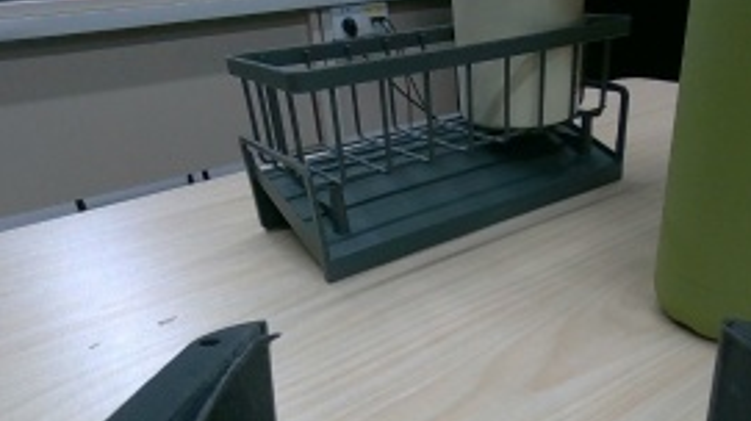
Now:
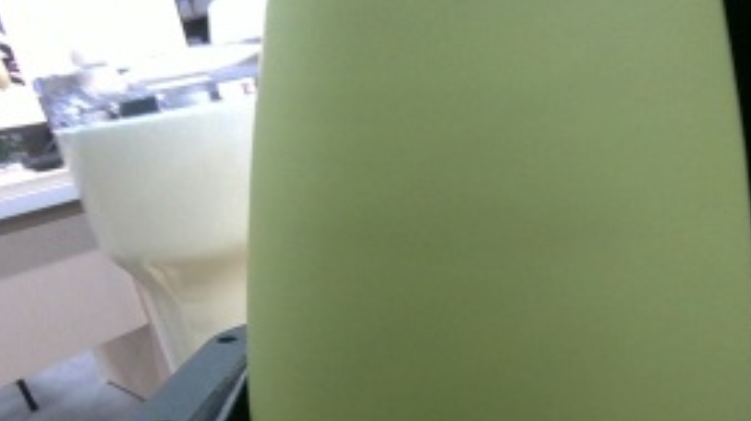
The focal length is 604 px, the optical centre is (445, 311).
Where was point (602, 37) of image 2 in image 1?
out of view
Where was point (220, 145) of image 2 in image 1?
out of view
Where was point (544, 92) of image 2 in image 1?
out of view
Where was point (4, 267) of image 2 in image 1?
[219, 63]
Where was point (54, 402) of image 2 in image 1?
hidden
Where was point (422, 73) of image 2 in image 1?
out of view
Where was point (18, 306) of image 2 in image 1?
[225, 101]
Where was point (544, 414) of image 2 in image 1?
out of view
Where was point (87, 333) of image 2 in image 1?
hidden
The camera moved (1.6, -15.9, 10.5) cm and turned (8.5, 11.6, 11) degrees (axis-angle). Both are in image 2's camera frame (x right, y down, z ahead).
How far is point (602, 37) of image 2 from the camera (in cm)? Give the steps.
Match in image 1: out of view, so can't triangulate
Depth by eye ≈ 5.5 cm
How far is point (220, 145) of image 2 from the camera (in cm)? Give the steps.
Match in image 1: out of view, so can't triangulate
Depth by eye ≈ 20.0 cm
